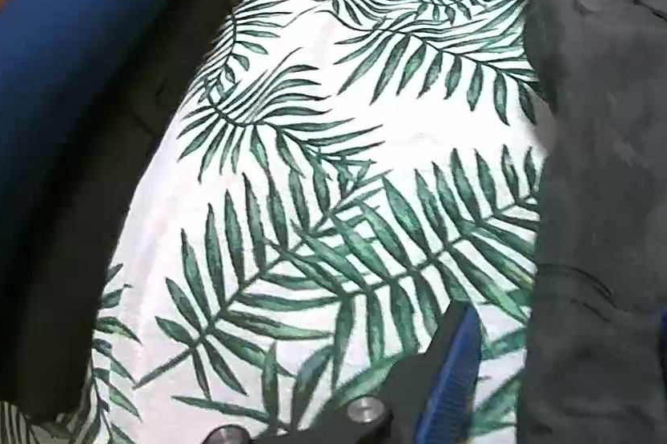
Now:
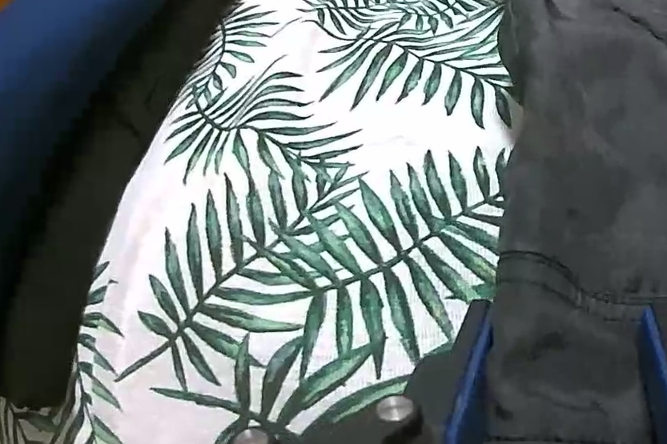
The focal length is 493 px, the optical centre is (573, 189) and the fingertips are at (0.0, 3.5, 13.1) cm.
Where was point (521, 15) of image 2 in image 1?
[549, 14]
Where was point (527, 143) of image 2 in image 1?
[563, 155]
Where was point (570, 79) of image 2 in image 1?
[597, 79]
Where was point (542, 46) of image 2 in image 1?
[570, 45]
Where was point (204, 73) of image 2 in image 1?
[215, 65]
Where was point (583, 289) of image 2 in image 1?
[615, 302]
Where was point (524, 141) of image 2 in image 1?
[560, 152]
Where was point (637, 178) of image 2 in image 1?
[664, 180]
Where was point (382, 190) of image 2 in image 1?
[407, 190]
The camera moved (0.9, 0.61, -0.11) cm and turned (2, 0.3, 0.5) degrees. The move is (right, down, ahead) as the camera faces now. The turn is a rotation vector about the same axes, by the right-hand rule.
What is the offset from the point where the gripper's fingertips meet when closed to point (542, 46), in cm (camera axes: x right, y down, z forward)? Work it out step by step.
Same point in image 1: (570, 45)
Lens distortion: small
Corrected for the turn = (570, 45) rotated by (-2, -0.3, -0.5) degrees = (566, 64)
Parallax in x = 566 - 542 = 24 px
Pixels from centre = 566 - 573 = -7 px
Depth = (focal length × move right - pixels from centre × move ahead) / parallax = (493 × 0.9 - (-7) × (-0.11)) / 24 = (443.7 - 0.77) / 24 = 442.93 / 24 = 18.5 cm
Right of the camera ≈ -1.2 cm
Down from the camera ≈ -5.6 cm
Offset = (right, down, depth) - fingertips = (-1.2, -5.6, 18.5) - (0.0, 3.5, 13.1) = (-1.2, -9.1, 5.4) cm
Would closing now pinch that exact spot? no
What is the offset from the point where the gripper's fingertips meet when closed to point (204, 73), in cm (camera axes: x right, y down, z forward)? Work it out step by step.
Same point in image 1: (215, 65)
Lens distortion: too large to triangulate
Depth ≈ 20.1 cm
Right of the camera ≈ -19.5 cm
Down from the camera ≈ -6.2 cm
Offset = (right, down, depth) - fingertips = (-19.5, -6.2, 20.1) - (0.0, 3.5, 13.1) = (-19.5, -9.7, 7.0) cm
Would closing now pinch that exact spot? no
